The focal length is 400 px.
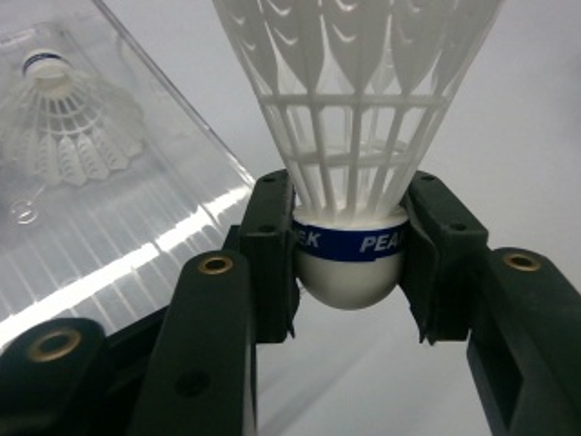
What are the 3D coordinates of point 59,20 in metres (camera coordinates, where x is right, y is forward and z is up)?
(-0.159, 0.281, 0.136)

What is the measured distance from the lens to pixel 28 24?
275mm

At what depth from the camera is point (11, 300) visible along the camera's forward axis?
19.3 centimetres

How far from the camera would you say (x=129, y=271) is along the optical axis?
0.21 m

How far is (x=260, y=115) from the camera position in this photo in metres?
0.27

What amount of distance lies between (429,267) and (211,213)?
170 mm

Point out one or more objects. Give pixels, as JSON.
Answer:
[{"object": "shuttlecock", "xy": [351, 137]}]

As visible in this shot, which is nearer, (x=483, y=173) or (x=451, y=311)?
(x=451, y=311)

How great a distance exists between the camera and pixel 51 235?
0.691 ft

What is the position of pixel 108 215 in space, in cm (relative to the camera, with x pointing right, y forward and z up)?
(-9.9, 22.1, 0.1)

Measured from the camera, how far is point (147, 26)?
29.4 cm

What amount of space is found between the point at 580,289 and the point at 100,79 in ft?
1.12

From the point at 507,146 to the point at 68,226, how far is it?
30.8 cm

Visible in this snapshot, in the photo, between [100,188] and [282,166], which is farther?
[282,166]

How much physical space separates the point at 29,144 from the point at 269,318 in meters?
0.20

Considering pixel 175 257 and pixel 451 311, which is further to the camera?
pixel 175 257

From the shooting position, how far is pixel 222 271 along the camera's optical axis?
7.5cm

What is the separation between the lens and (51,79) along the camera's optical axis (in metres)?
0.23
